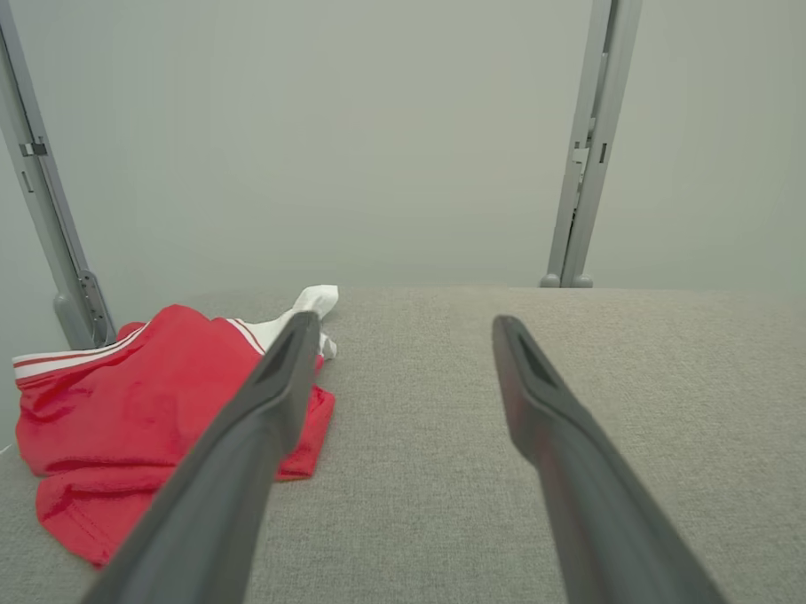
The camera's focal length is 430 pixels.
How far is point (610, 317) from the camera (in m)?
0.459
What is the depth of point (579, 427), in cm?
7.4
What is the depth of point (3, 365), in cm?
65.1
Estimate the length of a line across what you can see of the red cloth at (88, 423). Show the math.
Actual span ≈ 18.2 cm
Edges: (37, 492), (178, 306)
Apparent span = √((178 - 37)² + (492 - 306)²) = 233 px
